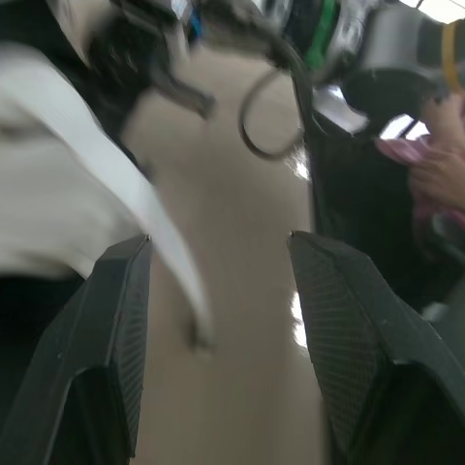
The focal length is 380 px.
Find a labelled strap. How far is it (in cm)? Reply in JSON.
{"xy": [449, 67], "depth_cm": 28.0}
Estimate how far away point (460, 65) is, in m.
0.277
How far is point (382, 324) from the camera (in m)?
0.061
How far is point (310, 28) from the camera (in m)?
0.291
